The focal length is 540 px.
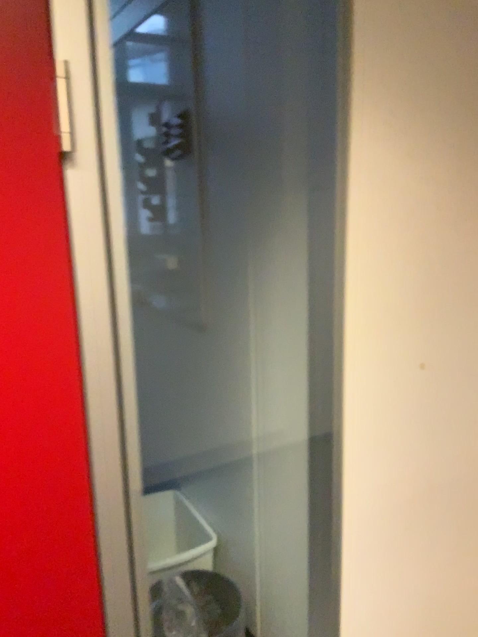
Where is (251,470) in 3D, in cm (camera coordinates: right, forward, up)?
(4, 160, -47)

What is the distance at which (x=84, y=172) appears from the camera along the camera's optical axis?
2.57ft

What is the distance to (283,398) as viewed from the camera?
139 cm

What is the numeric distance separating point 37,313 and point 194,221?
963 mm

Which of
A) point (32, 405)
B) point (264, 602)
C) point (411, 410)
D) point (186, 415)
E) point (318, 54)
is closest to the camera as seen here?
point (32, 405)

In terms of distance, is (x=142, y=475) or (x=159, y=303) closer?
(x=159, y=303)

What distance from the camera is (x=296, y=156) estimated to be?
122 cm

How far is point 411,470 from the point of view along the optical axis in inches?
50.4

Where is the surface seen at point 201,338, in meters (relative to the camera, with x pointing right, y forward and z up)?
(-0.12, 1.77, -0.09)

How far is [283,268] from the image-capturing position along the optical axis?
1323 mm

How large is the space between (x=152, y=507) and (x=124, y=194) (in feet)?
4.17

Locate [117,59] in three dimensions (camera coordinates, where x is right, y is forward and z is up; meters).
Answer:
(-0.45, 2.02, 0.94)

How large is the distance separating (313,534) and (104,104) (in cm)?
99

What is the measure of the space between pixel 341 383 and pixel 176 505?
1270mm

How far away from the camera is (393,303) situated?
1.15 metres

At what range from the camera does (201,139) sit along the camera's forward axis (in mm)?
1608

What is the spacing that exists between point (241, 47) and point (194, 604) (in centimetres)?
159

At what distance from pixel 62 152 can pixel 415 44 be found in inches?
29.0

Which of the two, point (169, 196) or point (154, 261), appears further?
point (154, 261)

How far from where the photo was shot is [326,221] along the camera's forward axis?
106 centimetres

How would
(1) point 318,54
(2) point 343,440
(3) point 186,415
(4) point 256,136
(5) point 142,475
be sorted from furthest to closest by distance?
(5) point 142,475, (3) point 186,415, (4) point 256,136, (2) point 343,440, (1) point 318,54

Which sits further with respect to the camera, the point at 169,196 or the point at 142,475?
the point at 142,475

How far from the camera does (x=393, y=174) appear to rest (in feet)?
3.59
